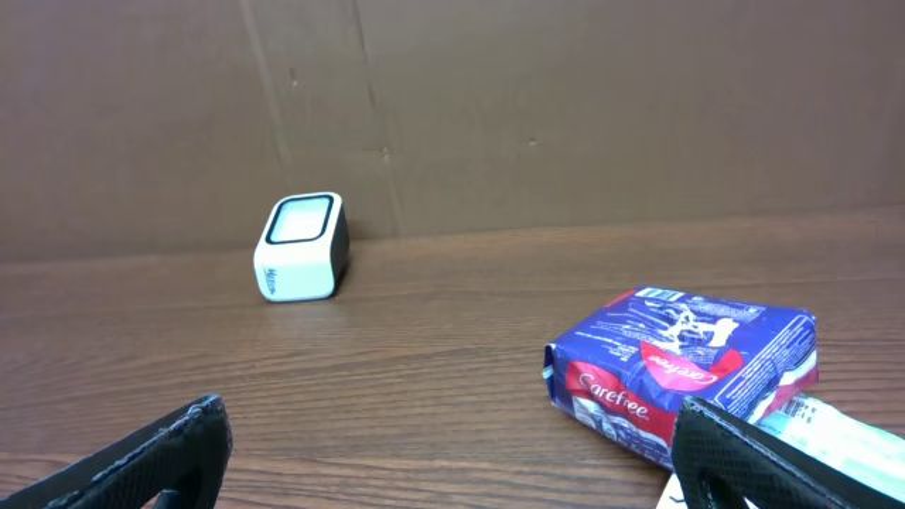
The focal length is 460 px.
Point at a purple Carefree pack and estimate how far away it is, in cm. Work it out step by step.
Location: (670, 345)
Opposite edges: (580, 419), (779, 306)
Apparent size = √((779 − 580)² + (419 − 306)²) = 229 px
Physical size ≈ 14.2 cm
Distance from the camera = focal length × physical size ÷ apparent size = 460 × 14.2 ÷ 229 = 28.5 cm
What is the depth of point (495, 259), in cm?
56.3
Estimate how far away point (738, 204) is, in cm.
58.7
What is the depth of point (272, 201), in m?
0.672
